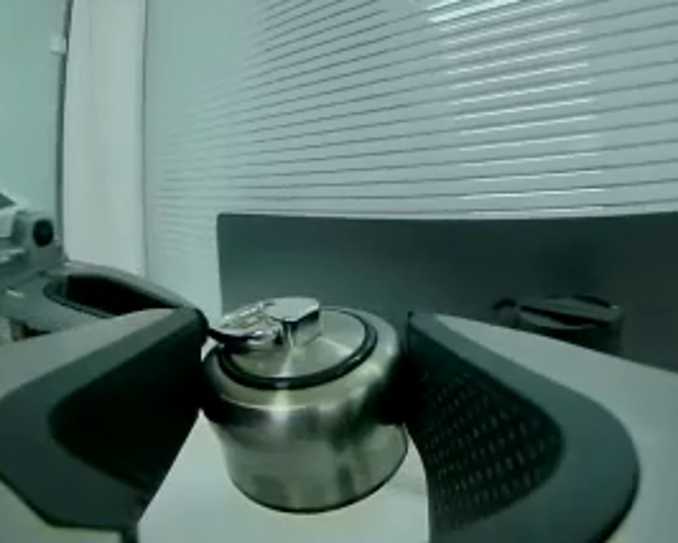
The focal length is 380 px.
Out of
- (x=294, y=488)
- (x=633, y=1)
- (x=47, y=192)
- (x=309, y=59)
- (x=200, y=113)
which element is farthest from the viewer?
(x=47, y=192)

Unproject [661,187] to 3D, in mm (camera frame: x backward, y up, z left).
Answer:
(-367, 65, -366)

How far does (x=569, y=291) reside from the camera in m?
0.418

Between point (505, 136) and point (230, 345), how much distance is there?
1.537 feet

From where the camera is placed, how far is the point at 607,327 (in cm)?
28.3

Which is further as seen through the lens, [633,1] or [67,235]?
[67,235]

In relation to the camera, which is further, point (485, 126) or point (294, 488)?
point (485, 126)

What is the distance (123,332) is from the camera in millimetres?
78

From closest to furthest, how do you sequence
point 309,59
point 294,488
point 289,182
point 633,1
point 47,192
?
point 294,488 → point 633,1 → point 309,59 → point 289,182 → point 47,192

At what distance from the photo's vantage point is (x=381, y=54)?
20.37 inches

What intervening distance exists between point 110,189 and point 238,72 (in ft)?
3.462

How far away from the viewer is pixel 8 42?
3.751 feet

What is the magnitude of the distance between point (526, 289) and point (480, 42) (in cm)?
32.0

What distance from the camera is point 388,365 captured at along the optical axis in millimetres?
95

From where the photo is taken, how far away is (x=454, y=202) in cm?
51.7

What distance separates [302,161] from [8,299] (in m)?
0.541

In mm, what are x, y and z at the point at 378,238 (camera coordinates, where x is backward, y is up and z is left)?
(-541, 44, -55)

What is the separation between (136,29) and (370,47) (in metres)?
0.811

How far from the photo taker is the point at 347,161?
597 mm

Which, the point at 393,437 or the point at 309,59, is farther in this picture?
the point at 309,59

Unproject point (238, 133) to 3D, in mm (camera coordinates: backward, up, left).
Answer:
(-727, 271, 206)

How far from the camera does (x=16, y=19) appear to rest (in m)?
1.131

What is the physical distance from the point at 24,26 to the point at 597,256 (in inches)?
84.53
